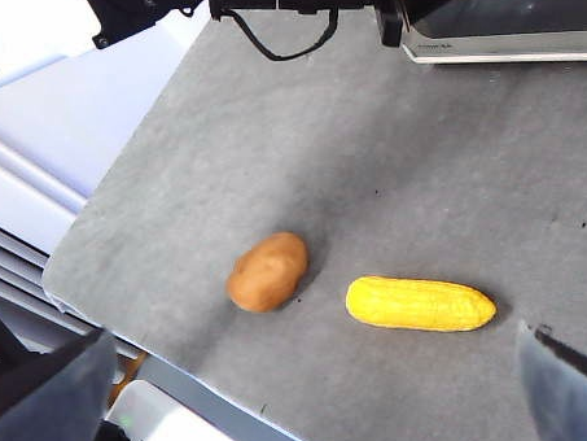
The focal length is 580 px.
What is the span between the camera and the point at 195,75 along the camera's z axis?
97.8 centimetres

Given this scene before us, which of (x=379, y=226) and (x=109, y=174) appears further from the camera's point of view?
(x=109, y=174)

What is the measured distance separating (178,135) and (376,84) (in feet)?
1.150

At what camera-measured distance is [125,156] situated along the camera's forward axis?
0.975 m

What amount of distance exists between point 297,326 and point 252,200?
0.665ft

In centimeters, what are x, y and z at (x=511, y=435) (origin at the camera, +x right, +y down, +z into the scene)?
(15.6, 15.4, 41.2)

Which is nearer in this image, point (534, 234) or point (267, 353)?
point (534, 234)

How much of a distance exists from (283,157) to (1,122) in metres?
1.028

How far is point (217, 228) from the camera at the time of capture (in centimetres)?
73.6

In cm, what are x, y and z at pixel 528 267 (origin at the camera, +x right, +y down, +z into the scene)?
(19.1, 3.9, 46.7)

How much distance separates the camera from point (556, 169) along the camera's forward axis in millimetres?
496

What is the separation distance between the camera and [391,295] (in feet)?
1.588

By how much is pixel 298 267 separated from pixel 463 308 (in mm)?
188

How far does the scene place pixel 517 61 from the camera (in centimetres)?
58.4

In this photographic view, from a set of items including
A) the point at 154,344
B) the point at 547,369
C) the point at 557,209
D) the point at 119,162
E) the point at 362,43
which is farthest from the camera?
the point at 119,162

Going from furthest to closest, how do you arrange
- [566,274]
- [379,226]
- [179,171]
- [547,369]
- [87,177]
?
[87,177] → [179,171] → [379,226] → [566,274] → [547,369]

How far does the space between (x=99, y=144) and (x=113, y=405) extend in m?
1.092

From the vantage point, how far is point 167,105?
97.9 centimetres

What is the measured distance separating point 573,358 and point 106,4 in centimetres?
33.3

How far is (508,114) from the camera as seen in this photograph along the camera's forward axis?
55.7 cm

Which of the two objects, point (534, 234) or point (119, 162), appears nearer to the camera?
point (534, 234)

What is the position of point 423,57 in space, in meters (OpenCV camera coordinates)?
(0.139, -0.175, 0.624)

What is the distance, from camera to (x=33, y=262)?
1637 millimetres
